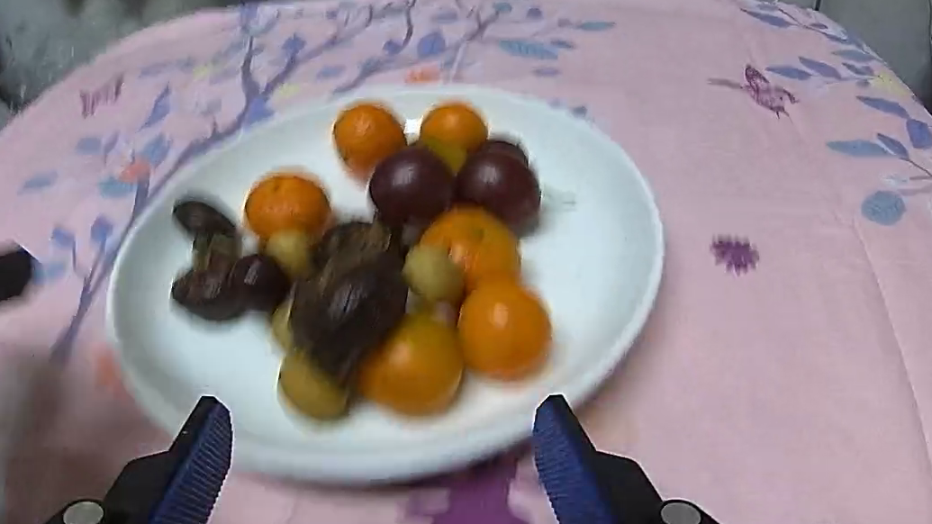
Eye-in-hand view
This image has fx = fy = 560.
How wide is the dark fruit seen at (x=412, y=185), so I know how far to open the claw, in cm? ~3.6 cm.
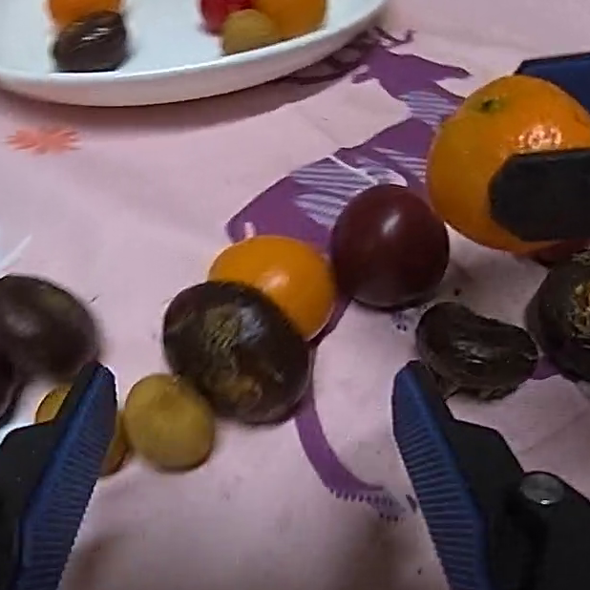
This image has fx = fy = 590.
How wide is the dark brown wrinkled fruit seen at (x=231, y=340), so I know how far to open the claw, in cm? ~3.0 cm.
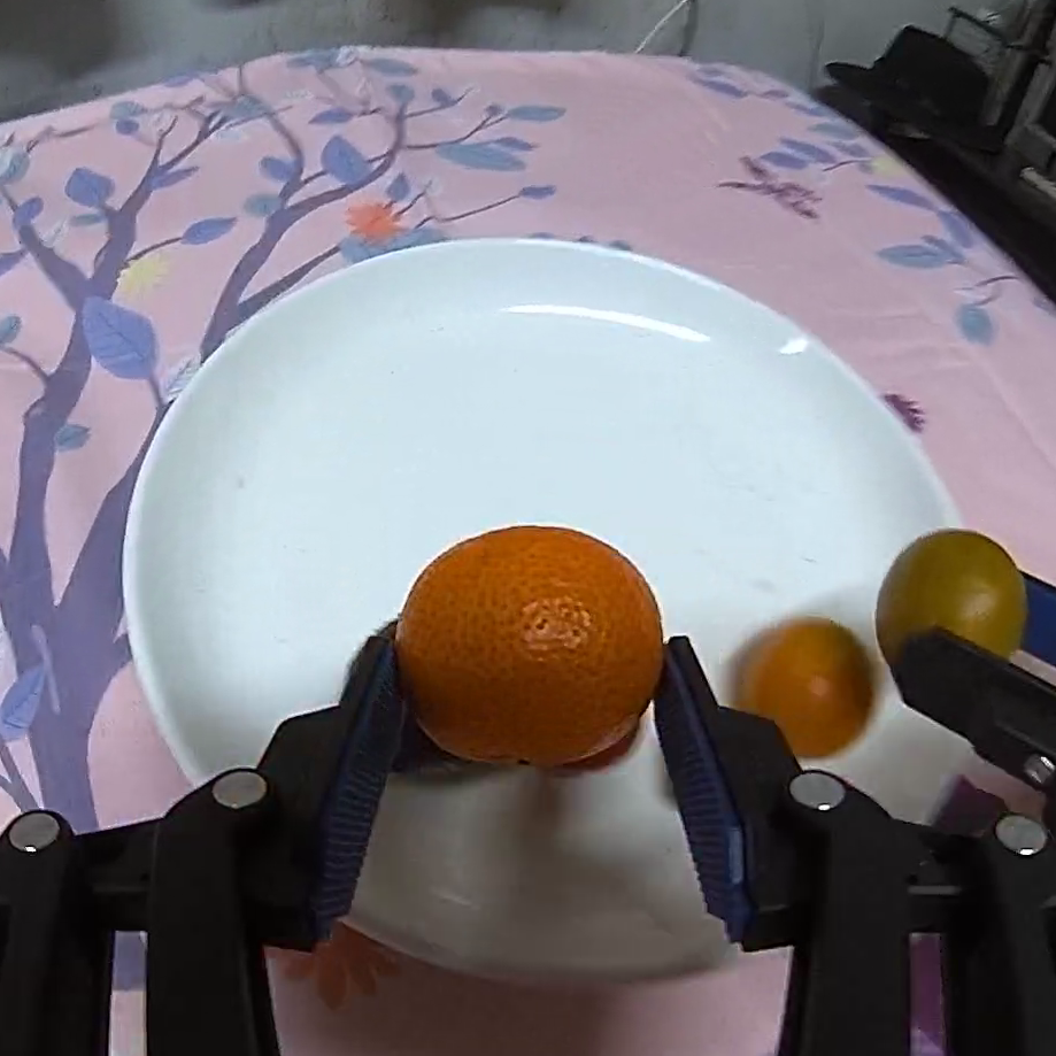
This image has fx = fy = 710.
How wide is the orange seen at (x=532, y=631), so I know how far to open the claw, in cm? ~4.3 cm.
